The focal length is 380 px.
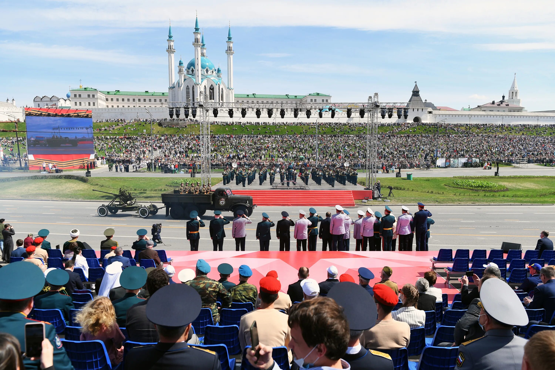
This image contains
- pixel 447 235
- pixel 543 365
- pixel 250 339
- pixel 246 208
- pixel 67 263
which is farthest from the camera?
pixel 246 208

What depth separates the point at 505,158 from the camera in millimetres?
68250

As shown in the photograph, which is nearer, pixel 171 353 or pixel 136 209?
pixel 171 353

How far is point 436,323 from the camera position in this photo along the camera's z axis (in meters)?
6.16

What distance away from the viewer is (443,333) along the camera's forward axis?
522cm

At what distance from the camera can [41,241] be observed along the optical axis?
1060cm

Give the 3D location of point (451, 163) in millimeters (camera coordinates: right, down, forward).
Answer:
(28558, -3541, 62906)

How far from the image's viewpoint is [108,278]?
599 cm

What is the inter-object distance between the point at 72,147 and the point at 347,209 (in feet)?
127

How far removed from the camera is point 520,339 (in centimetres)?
305

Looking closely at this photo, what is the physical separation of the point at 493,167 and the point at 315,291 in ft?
214

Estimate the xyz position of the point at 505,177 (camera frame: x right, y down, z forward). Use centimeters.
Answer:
(2714, -93, 4550)

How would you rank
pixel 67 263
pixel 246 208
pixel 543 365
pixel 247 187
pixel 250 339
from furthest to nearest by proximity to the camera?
pixel 247 187 → pixel 246 208 → pixel 67 263 → pixel 250 339 → pixel 543 365

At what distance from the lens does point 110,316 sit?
13.2 ft

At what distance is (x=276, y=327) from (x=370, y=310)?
1457 millimetres

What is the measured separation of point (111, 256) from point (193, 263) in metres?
3.66

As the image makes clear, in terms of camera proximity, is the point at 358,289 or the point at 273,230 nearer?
the point at 358,289

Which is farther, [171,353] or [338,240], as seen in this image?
[338,240]

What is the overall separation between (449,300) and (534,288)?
2.96m

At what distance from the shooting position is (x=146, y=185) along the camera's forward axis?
3834 cm

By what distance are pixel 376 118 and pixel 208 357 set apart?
28.8 meters

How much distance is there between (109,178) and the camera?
42812 millimetres

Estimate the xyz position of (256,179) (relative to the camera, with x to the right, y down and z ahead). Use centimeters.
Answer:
(-242, -65, 4416)
